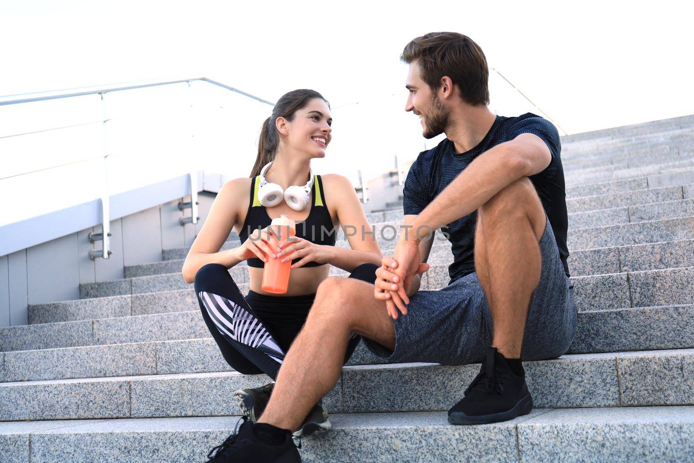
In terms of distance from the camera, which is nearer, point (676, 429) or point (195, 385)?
point (676, 429)

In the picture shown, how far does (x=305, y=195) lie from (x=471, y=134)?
664mm

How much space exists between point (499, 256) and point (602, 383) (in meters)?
0.50

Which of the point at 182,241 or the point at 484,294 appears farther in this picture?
the point at 182,241

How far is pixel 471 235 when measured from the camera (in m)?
1.96

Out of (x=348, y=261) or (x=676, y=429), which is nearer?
(x=676, y=429)

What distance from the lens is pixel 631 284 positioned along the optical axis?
2.16 m

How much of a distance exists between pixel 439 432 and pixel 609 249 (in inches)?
56.5

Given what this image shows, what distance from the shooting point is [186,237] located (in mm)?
4793

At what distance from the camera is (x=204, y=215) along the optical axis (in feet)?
16.3

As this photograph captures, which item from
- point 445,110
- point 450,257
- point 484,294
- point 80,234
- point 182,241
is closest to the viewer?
point 484,294

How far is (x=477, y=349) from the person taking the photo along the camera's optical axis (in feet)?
5.59

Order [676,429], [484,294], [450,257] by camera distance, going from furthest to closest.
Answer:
[450,257] → [484,294] → [676,429]

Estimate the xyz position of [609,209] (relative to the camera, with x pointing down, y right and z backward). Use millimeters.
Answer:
(-121, 1448, -3305)

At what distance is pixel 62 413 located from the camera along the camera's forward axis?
2.37 metres

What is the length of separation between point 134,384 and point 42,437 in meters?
0.35

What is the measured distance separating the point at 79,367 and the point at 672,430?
2.37 metres

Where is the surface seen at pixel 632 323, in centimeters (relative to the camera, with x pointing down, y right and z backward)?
(29, 89, -188)

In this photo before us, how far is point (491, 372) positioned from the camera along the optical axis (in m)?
1.49

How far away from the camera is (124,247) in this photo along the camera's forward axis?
428 centimetres

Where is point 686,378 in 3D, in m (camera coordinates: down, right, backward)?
(0.39, 0.89, -1.57)

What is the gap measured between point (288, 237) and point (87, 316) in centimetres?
232

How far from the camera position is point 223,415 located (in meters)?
2.12
